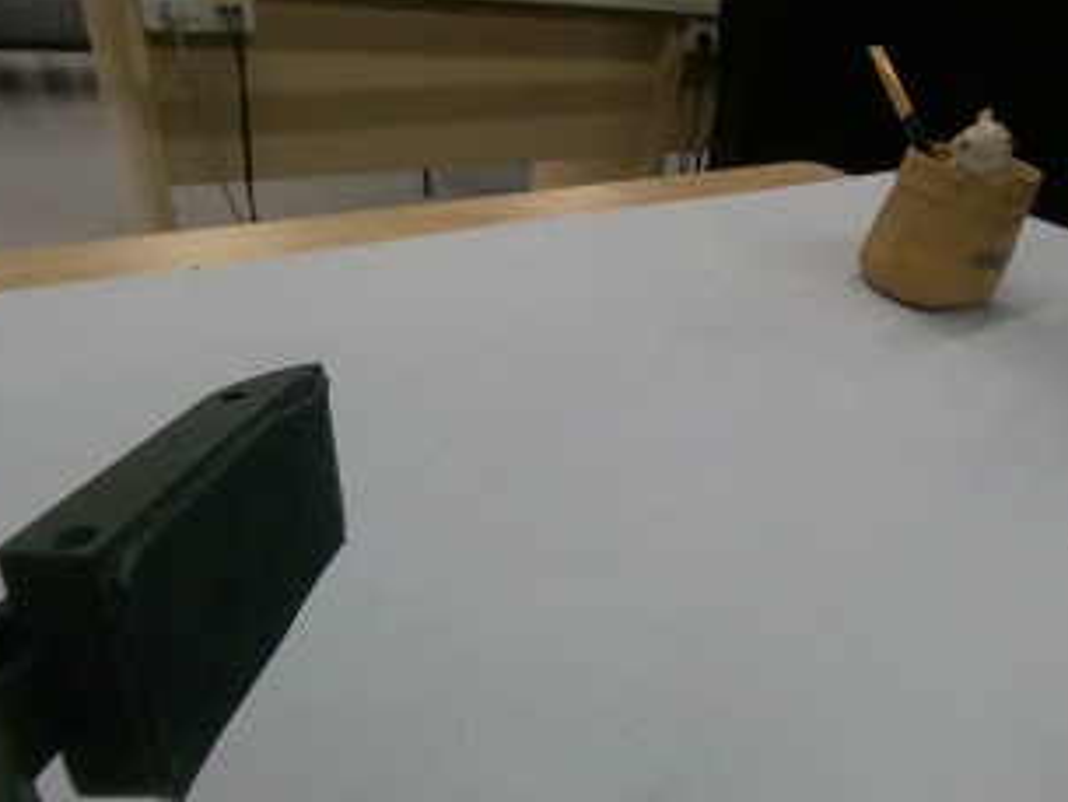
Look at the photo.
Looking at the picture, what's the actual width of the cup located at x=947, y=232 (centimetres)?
Maybe 7.4 centimetres.
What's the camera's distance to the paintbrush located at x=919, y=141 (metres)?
Estimated at 0.419 metres.
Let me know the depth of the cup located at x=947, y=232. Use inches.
The depth is 15.8 inches.
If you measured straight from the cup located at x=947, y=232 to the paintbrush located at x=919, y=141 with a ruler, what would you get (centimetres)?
That's roughly 5.7 centimetres.
